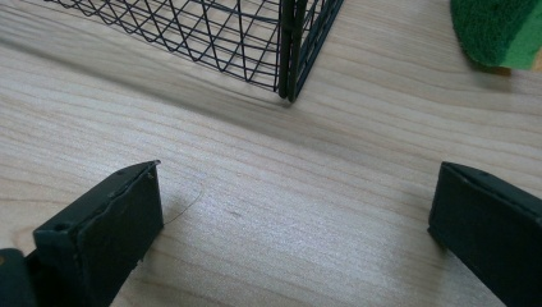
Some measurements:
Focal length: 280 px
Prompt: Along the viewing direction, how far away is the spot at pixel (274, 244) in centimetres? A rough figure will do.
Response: 9

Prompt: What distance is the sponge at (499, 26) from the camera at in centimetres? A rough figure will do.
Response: 11

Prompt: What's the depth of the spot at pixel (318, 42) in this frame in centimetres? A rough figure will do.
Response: 13

